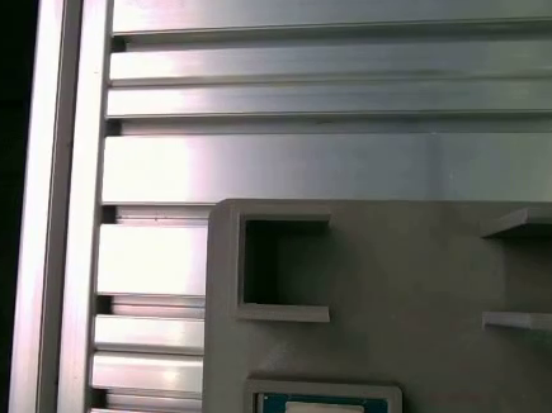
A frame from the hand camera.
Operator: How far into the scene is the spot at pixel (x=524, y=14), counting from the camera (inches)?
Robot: about 8.8 in
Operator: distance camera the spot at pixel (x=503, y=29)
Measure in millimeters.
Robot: about 225 mm
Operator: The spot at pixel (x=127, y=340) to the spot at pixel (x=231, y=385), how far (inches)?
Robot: about 1.9 in
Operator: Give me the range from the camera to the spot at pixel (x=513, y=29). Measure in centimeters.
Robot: about 22.5 cm
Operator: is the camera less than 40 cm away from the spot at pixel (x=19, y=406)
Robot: yes
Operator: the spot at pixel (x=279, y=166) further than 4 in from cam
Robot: yes
